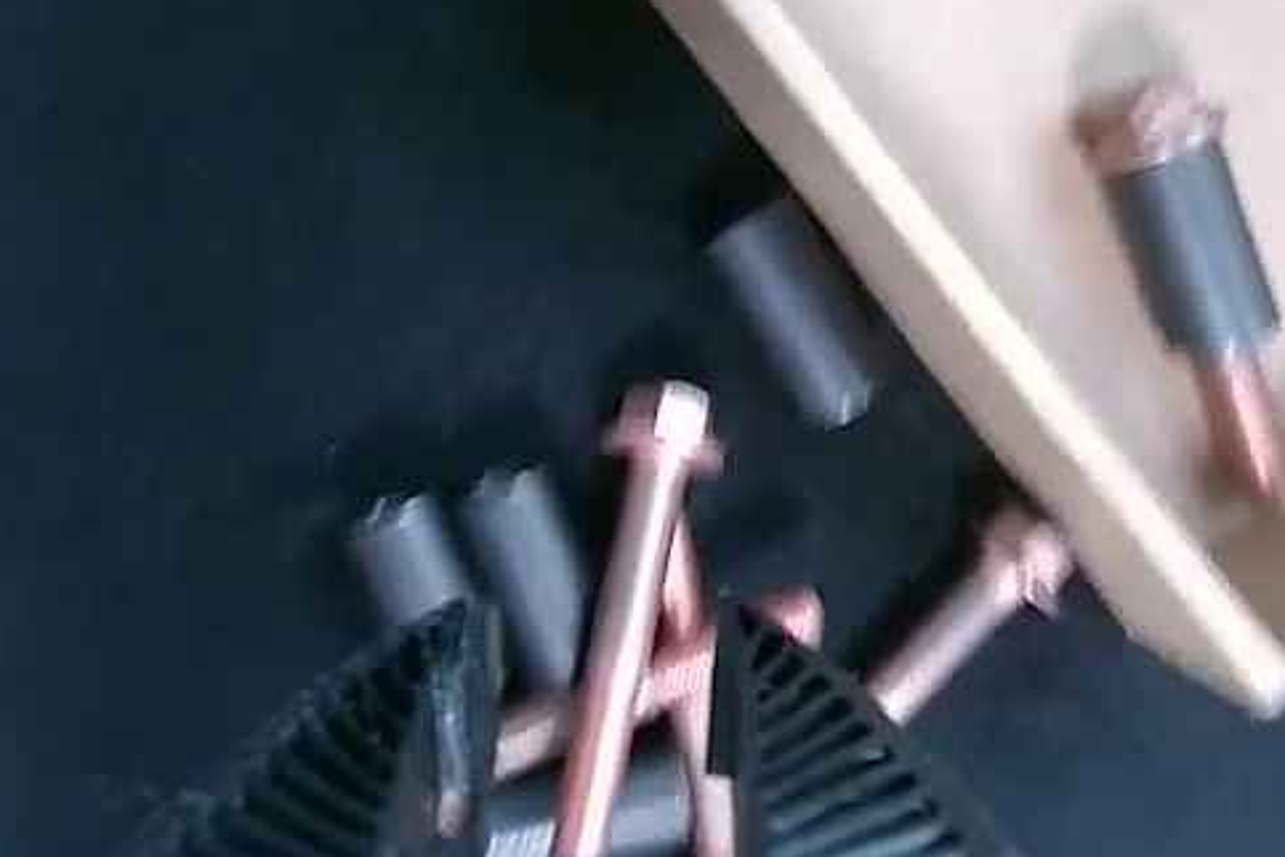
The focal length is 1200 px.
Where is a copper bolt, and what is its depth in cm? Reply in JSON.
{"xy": [661, 429], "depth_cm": 20.5}
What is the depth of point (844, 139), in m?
0.170
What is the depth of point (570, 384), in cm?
21.5
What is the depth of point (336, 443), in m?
0.215
